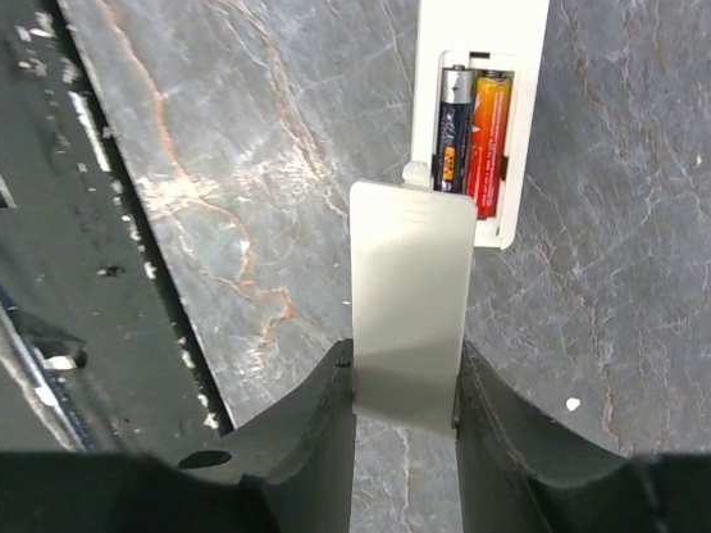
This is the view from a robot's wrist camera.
Q1. What's the depth to the small white plastic strip @ (411, 222)? Answer in a sentence.
A1. I'd say 11.6 centimetres.

Q2. Would you mind estimating how wide the small white plastic strip @ (411, 222) is? Tell me briefly.
A2. 2.5 centimetres wide.

